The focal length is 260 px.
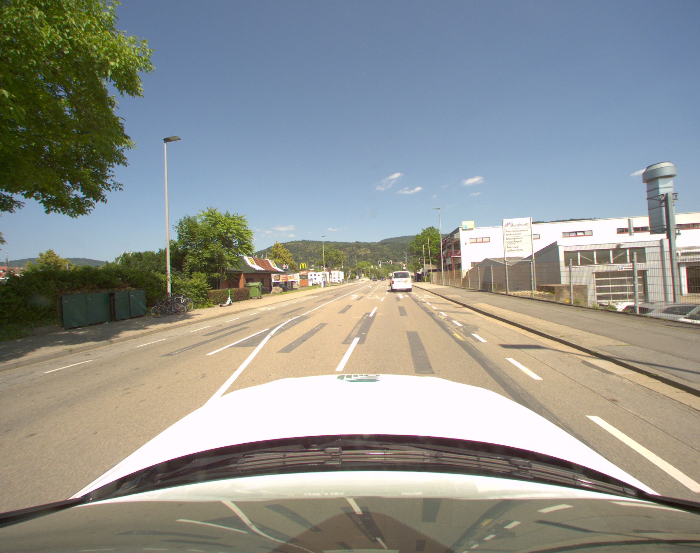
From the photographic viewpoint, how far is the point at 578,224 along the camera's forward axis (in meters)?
41.7

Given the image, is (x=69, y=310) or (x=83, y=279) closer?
(x=69, y=310)

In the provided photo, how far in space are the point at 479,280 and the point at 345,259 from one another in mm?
38135

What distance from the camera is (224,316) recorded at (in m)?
13.3

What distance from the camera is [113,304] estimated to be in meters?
11.0

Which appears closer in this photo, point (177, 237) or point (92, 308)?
point (92, 308)

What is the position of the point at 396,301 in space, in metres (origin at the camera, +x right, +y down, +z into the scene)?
(2.41, 1.52, 15.16)

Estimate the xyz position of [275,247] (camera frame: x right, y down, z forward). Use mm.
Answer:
(-21884, -7399, 72375)

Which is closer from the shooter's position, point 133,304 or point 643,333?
point 643,333

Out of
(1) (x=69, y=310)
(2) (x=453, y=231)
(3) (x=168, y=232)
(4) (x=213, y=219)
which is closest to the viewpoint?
(1) (x=69, y=310)

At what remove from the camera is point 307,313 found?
12138 millimetres

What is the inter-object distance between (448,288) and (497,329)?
53.2ft

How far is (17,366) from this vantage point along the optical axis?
589 cm

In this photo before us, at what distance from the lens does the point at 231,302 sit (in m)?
17.6

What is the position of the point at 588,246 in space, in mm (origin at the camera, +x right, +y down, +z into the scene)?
(15650, -1876, 17517)

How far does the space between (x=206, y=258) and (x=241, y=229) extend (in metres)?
3.31

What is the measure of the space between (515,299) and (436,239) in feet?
135

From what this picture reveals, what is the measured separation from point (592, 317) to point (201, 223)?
20086 mm

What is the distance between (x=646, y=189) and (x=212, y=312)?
29.2 meters

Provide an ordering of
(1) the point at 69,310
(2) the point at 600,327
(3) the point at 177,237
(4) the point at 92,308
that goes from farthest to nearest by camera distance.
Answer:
(3) the point at 177,237 → (4) the point at 92,308 → (1) the point at 69,310 → (2) the point at 600,327

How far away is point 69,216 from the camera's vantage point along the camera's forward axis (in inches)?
400

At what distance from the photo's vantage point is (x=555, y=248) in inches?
714

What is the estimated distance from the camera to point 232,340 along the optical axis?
7069mm
